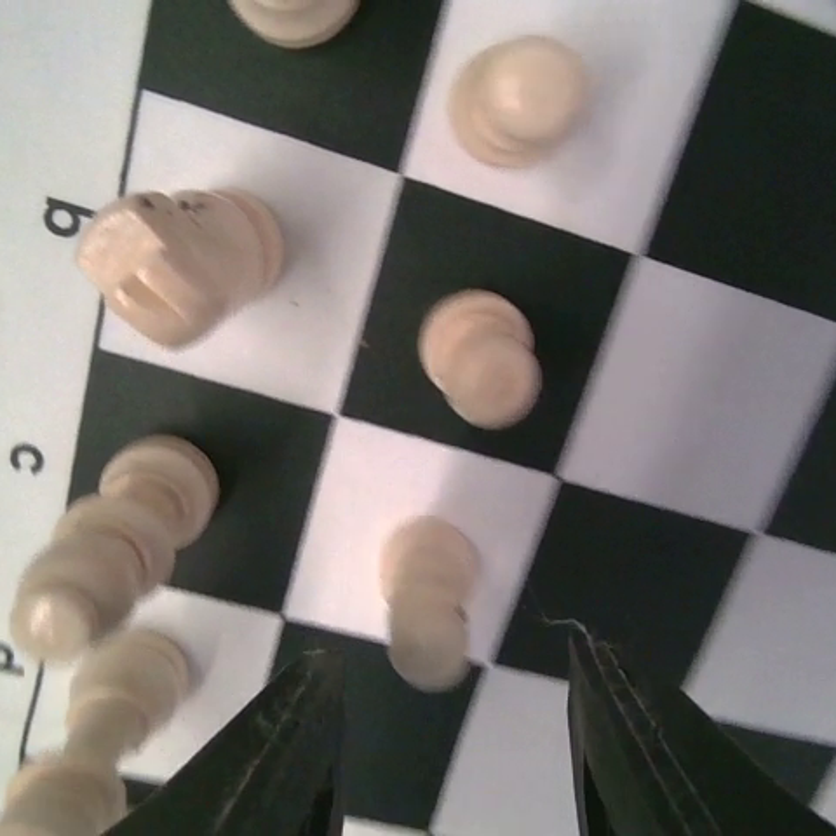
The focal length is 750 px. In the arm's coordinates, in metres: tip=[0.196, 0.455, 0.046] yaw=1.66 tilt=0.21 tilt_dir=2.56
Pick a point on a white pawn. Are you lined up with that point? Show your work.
White pawn: pixel (427, 561)
Where the gripper would land: (468, 659)
Offset right in the image ≈ -0.004 m
Offset up in the image ≈ 0.006 m
Image right, in the arm's axes = (cos(yaw), sin(yaw)) = (cos(1.66), sin(1.66)) = (-0.089, 0.996)
Image up, in the arm's axes = (-sin(yaw), cos(yaw)) = (-0.996, -0.089)
Move = offset right × image right + offset up × image up = -0.004 × (-0.089, 0.996) + 0.006 × (-0.996, -0.089) = (-0.006, -0.005) m
Goal = tip + move = (0.196, 0.455) + (-0.006, -0.005) = (0.190, 0.450) m
Length of the move = √((-0.006)² + (-0.005)²) = 0.008 m
Lined up (within 0.02 m)? 0.008 < 0.02, so yes
